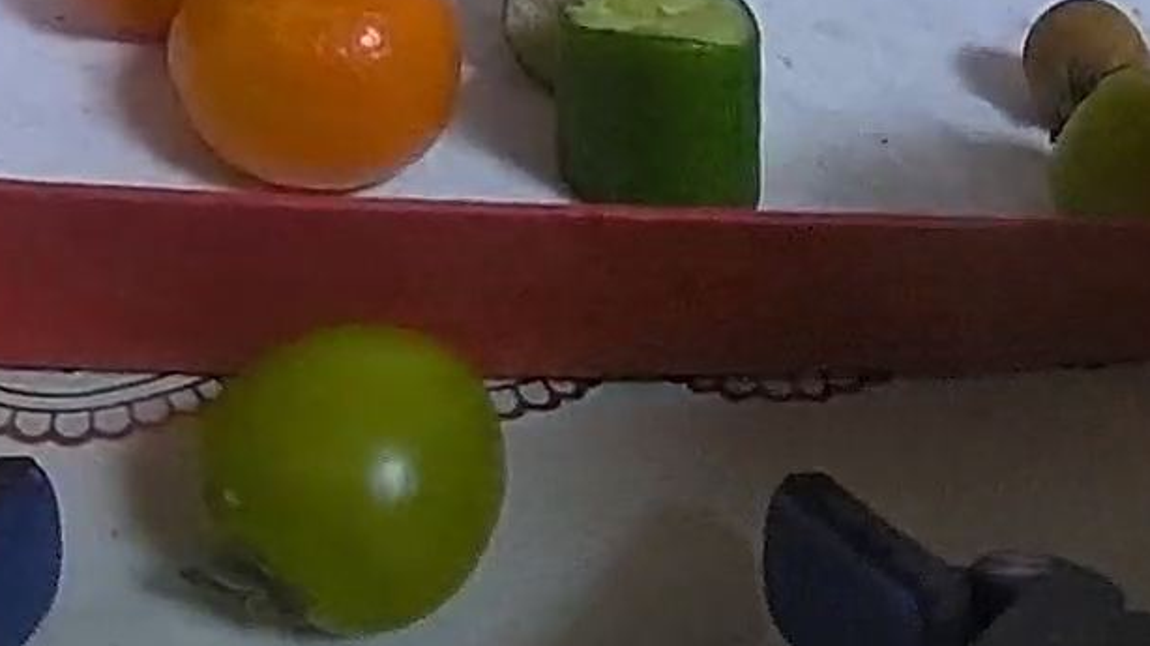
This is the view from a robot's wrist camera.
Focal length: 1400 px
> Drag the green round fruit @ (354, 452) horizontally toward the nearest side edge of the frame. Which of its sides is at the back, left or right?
right
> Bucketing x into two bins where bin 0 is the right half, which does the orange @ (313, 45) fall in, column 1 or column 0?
column 1
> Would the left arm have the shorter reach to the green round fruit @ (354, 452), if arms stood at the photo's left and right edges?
yes
